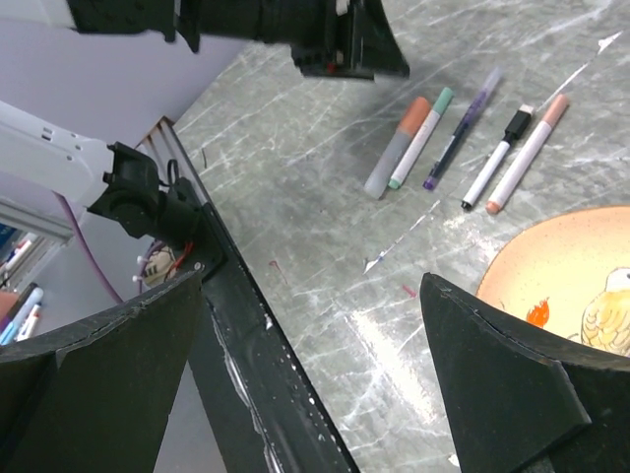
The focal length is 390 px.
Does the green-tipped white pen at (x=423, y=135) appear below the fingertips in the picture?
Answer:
No.
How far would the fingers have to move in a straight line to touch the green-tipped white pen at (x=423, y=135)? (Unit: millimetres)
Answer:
309mm.
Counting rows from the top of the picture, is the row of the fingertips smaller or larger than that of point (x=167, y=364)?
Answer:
Smaller.
